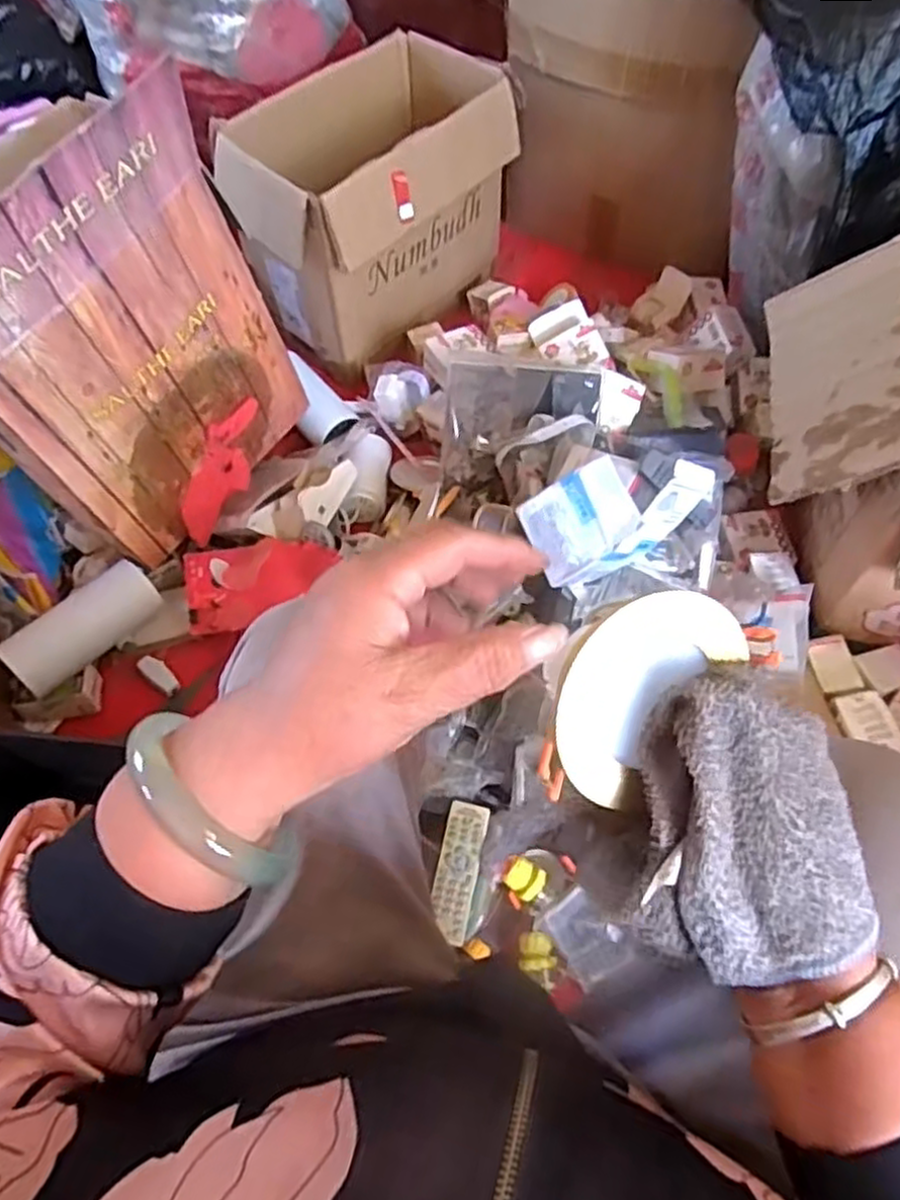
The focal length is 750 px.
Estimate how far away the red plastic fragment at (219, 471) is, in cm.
90.3
